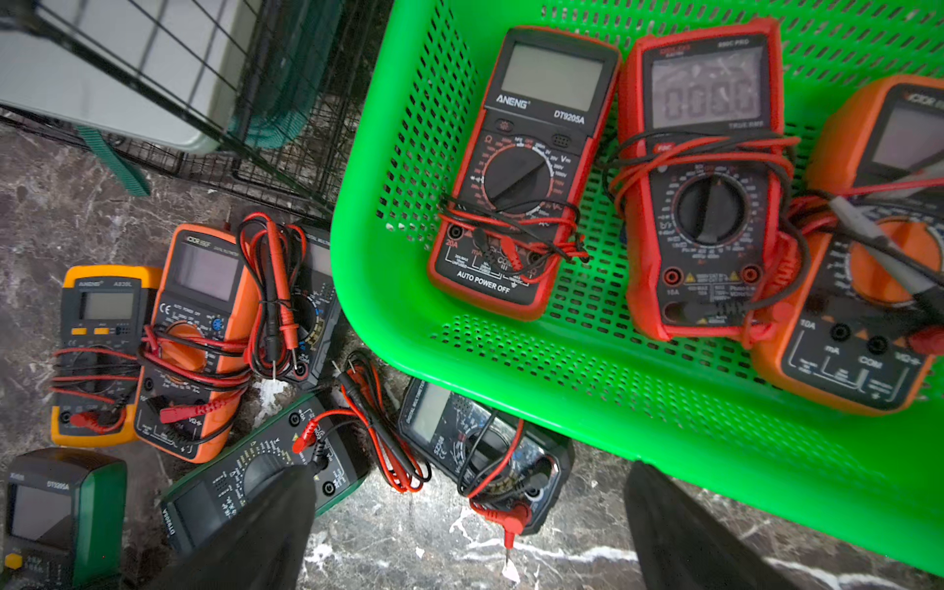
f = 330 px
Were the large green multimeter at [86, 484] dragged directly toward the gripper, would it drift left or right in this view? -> right
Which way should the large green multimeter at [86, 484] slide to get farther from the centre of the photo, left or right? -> left
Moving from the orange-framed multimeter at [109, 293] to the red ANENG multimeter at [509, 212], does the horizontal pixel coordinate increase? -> yes
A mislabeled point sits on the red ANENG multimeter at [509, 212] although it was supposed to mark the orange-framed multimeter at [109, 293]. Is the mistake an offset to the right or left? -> right
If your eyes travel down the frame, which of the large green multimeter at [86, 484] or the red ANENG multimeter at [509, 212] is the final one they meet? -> the large green multimeter
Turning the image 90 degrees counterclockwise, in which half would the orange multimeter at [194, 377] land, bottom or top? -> bottom
